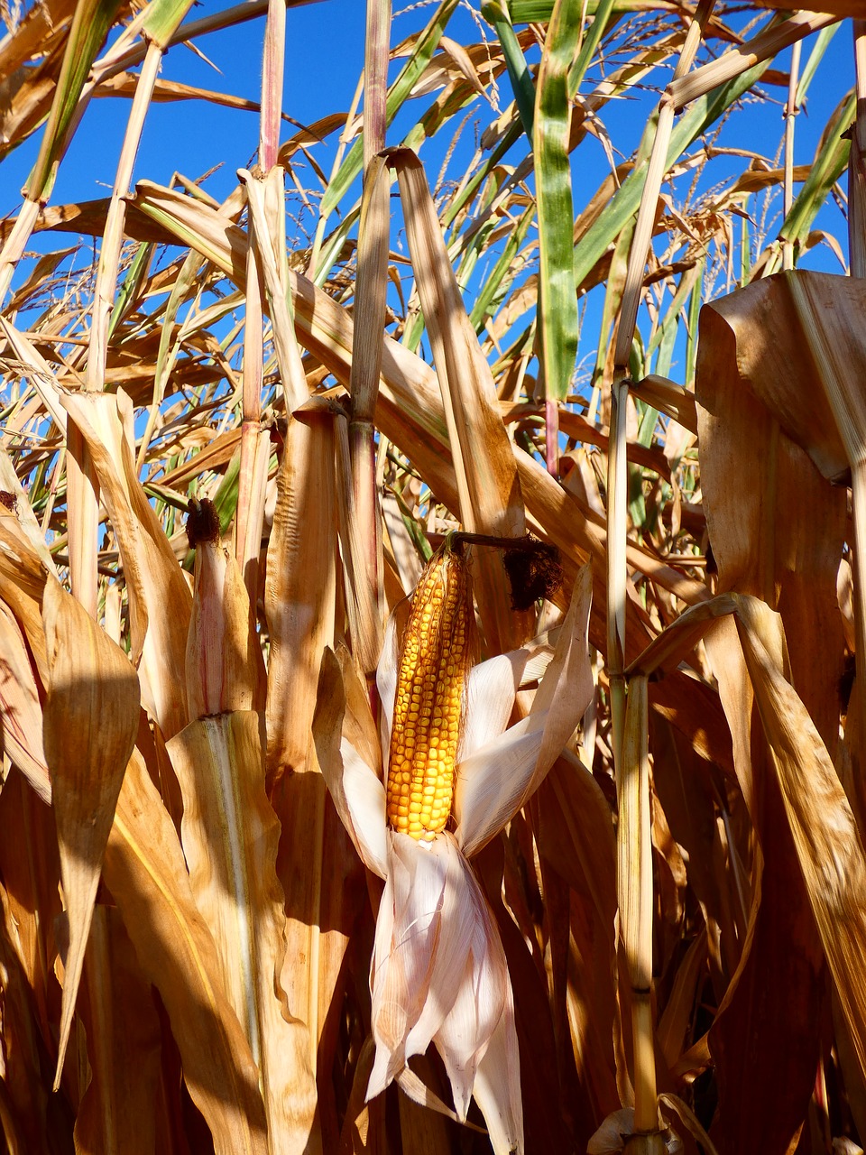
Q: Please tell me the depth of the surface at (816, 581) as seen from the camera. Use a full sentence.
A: The distance from the camera to the surface at (816, 581) is 869 mm.
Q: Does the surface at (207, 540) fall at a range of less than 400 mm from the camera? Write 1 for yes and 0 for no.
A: 0
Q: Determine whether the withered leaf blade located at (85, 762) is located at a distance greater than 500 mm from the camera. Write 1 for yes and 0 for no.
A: 1
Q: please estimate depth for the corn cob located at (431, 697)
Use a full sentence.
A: Looking through the camera, the corn cob located at (431, 697) is about 789 mm away.
